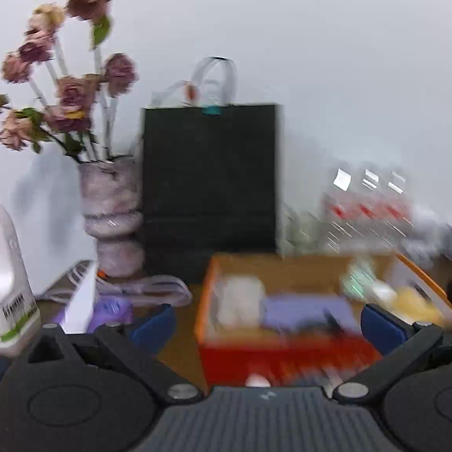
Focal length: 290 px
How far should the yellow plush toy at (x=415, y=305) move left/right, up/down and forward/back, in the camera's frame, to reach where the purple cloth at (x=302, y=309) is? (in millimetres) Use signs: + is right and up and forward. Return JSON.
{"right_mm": -152, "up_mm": -17, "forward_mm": 78}
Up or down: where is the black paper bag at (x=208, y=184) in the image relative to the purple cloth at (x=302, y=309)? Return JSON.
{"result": "up"}
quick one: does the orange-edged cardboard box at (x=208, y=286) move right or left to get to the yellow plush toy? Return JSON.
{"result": "right"}
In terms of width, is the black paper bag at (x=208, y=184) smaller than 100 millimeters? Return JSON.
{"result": false}
